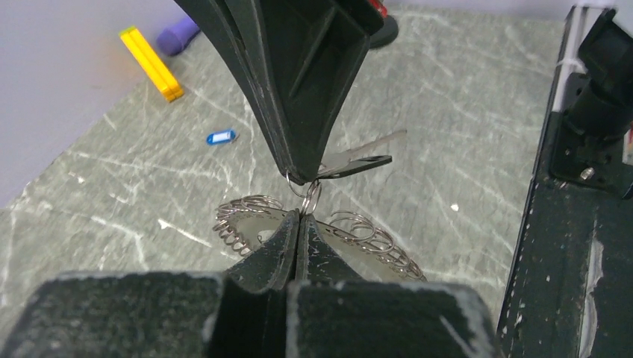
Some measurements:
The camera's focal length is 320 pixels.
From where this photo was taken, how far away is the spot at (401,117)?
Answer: Approximately 0.487 meters.
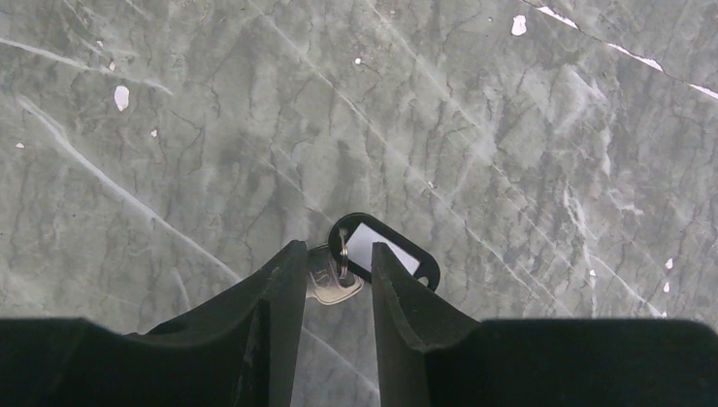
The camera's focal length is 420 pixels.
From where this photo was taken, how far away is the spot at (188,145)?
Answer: Approximately 0.147 meters.
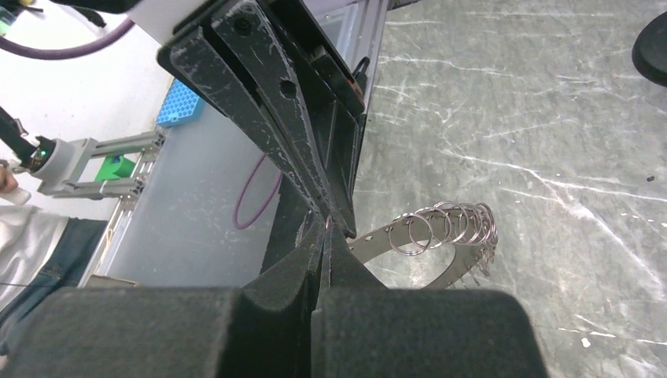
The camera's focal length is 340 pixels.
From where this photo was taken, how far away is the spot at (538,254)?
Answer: Approximately 0.339 meters.
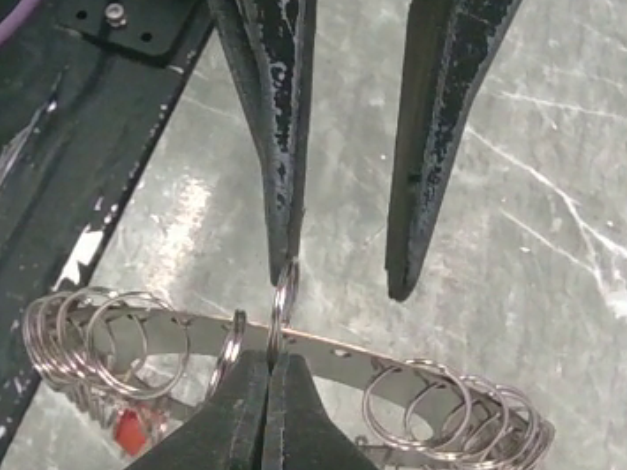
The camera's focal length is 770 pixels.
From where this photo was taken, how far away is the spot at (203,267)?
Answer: Approximately 0.394 meters.
